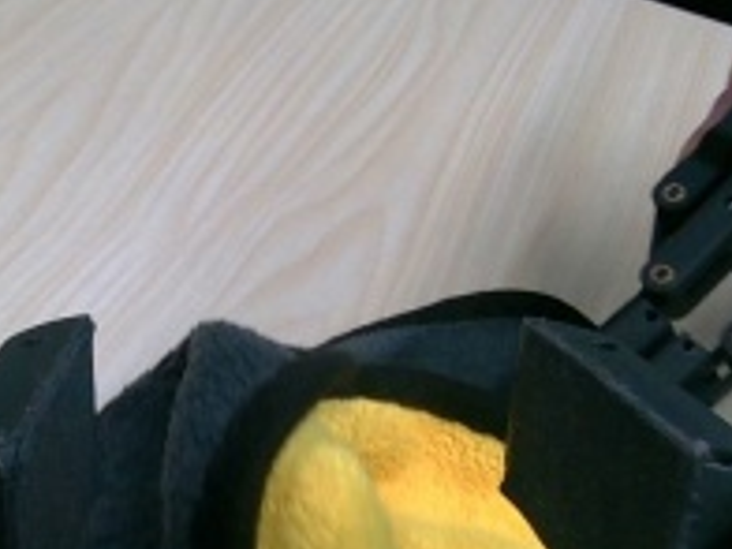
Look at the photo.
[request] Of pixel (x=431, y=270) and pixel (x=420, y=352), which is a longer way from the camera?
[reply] pixel (x=431, y=270)
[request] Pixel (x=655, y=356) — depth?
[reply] 20.6 centimeters
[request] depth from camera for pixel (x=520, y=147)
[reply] 34.3 centimeters
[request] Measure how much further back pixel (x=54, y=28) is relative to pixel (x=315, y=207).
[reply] 4.5 centimeters
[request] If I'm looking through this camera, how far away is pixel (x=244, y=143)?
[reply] 31.4 centimeters
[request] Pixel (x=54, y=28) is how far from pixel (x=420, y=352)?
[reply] 22.4 centimeters
